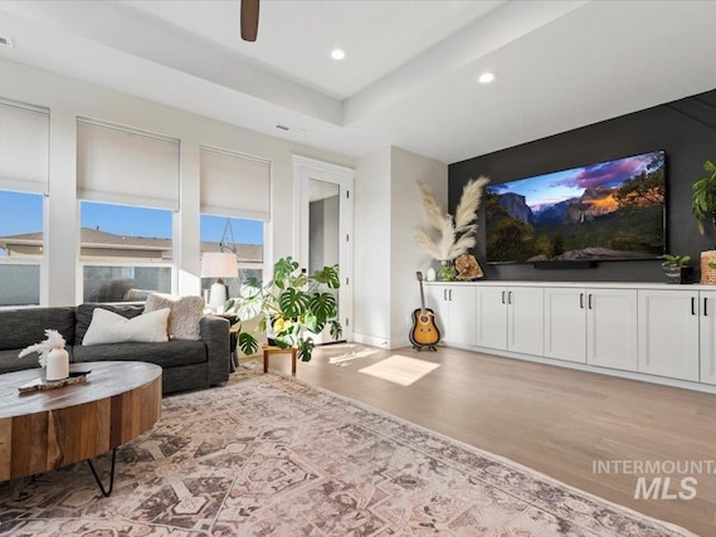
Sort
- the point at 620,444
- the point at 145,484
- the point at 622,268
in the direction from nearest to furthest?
1. the point at 145,484
2. the point at 620,444
3. the point at 622,268

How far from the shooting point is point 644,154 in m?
3.85

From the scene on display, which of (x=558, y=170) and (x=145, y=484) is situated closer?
(x=145, y=484)

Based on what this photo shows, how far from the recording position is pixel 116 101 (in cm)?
341

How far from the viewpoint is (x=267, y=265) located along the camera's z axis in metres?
4.52

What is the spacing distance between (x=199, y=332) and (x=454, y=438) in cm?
224

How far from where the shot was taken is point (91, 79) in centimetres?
320

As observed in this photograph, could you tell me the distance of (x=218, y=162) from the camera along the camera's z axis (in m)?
4.14

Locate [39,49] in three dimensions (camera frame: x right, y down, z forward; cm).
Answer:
(-250, -172, 275)

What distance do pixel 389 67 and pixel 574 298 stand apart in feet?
9.96

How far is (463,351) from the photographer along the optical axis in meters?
4.77

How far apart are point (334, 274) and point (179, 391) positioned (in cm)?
195

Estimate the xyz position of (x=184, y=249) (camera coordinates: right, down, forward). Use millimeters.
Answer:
(-1878, -203, 3835)

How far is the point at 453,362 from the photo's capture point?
4.14 m

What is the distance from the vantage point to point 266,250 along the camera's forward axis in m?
4.56

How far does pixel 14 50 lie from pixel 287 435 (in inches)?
142

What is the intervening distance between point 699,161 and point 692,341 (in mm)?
1747

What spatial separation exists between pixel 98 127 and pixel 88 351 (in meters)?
2.14

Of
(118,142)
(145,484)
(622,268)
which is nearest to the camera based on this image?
(145,484)

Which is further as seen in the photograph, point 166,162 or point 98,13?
point 166,162

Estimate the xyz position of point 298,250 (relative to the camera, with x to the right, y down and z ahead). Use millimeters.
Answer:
(-798, -234, 4797)

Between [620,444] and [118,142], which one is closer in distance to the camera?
[620,444]

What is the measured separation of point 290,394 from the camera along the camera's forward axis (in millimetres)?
2955
